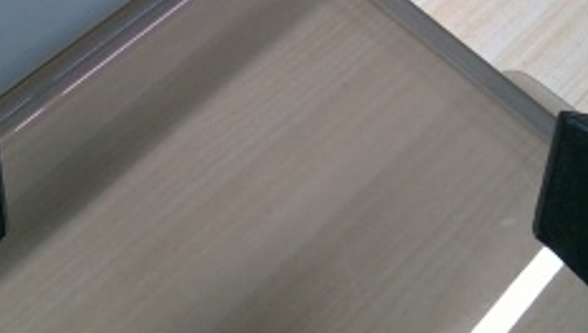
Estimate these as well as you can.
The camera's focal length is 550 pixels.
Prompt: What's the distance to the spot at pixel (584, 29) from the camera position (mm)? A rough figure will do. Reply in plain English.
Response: I'd say 198 millimeters.

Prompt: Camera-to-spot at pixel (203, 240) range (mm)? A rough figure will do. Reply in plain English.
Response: It's 152 millimeters away.

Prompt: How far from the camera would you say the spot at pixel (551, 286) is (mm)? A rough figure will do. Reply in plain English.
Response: About 164 millimeters from the camera.

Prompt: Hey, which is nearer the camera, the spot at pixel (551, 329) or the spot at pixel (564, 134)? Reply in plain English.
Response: The spot at pixel (564, 134) is the nearer one.

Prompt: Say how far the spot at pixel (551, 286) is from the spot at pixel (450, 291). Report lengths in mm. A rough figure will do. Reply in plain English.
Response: About 29 millimeters, straight-line.

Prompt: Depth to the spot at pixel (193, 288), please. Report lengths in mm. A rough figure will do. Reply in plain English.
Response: Its depth is about 148 millimeters.

